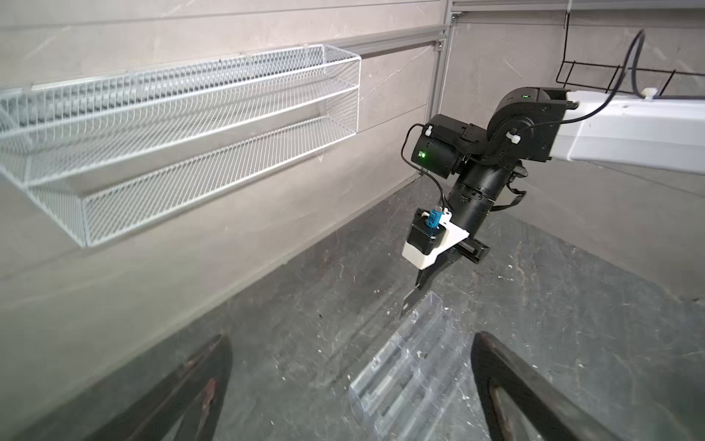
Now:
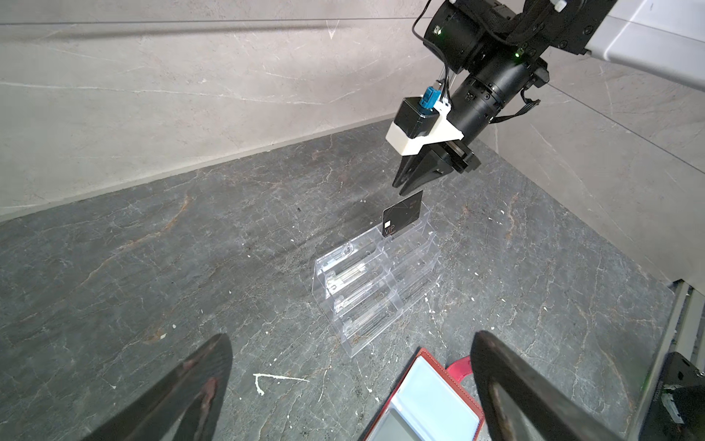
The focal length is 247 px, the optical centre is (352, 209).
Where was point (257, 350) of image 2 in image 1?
out of view
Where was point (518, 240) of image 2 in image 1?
[533, 293]
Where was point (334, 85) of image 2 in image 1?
[330, 191]
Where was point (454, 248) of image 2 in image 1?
[472, 319]
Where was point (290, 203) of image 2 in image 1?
[311, 311]
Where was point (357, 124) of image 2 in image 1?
[357, 213]
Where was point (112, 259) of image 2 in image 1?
hidden
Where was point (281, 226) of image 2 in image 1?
[307, 338]
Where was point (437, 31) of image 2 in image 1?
moved
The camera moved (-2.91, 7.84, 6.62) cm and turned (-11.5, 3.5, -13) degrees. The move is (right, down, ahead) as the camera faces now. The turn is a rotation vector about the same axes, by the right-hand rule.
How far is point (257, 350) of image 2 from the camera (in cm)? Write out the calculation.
In image 1: out of view, so can't triangulate
Depth by eye ≈ 32.4 cm
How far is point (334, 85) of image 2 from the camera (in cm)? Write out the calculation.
In image 1: (330, 191)
Lens distortion: small, but non-square pixels can throw off triangulation
Depth by eye ≈ 58.5 cm
